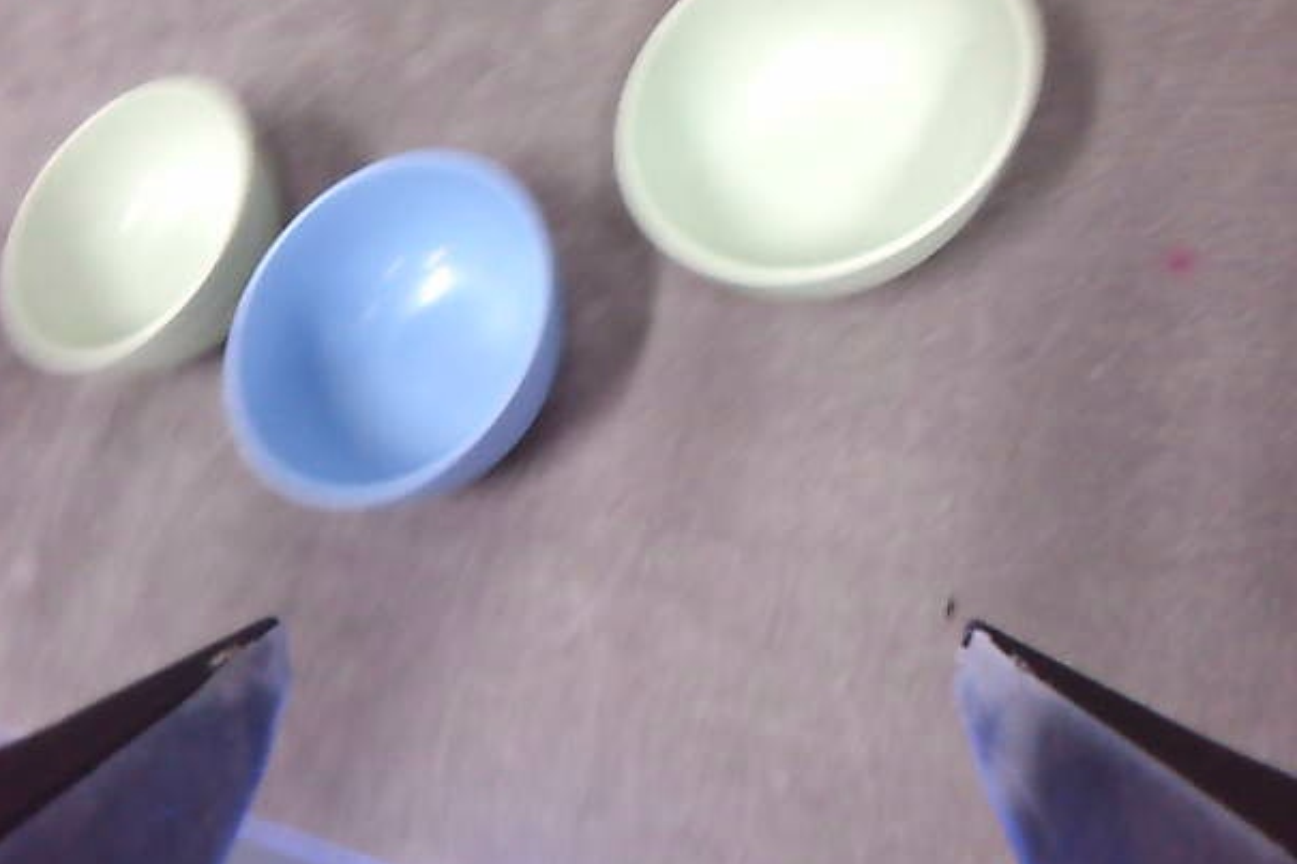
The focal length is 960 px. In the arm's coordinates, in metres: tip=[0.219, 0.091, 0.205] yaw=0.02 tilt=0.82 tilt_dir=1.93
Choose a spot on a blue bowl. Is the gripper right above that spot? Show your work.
Blue bowl: at (399, 320)
Where the gripper would land: (831, 766)
Offset right in the picture ≈ -0.169 m
Offset up in the picture ≈ 0.186 m
Picture right, in the arm's axes = (cos(yaw), sin(yaw)) = (cos(0.02), sin(0.02)) = (1.000, 0.020)
Picture up, in the arm's axes = (-sin(yaw), cos(yaw)) = (-0.020, 1.000)
Move = offset right × picture right + offset up × picture up = -0.169 × (1.000, 0.020) + 0.186 × (-0.020, 1.000) = (-0.173, 0.183) m
New position = tip + move = (0.219, 0.091) + (-0.173, 0.183) = (0.046, 0.274) m
Distance to move = √((-0.173)² + 0.183²) = 0.252 m
Lined up (within 0.02 m)? 0.252 ≥ 0.02, so no
